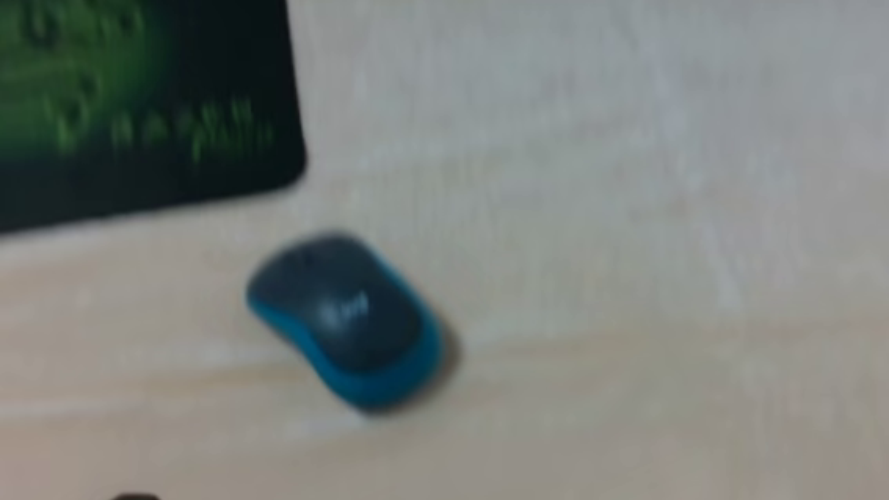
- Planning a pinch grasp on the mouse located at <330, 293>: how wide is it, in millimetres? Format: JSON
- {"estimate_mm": 51}
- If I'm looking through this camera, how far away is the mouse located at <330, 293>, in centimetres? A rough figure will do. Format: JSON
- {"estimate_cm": 38}
